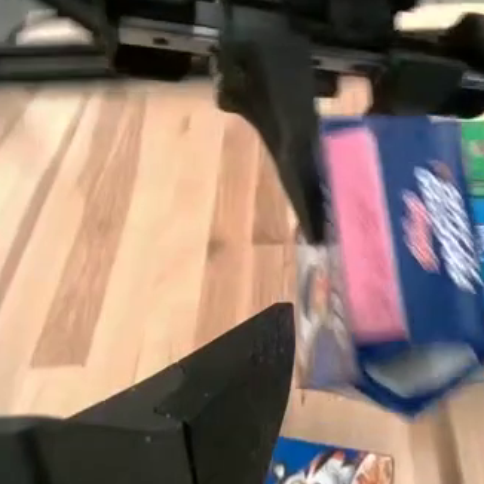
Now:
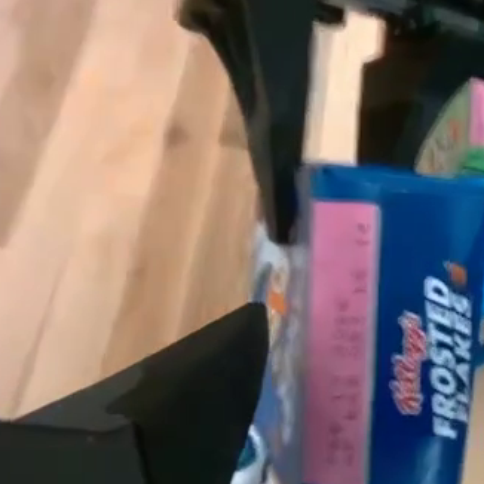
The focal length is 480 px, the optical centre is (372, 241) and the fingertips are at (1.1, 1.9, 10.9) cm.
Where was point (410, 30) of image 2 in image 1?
[385, 73]
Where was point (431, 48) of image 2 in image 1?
[402, 83]
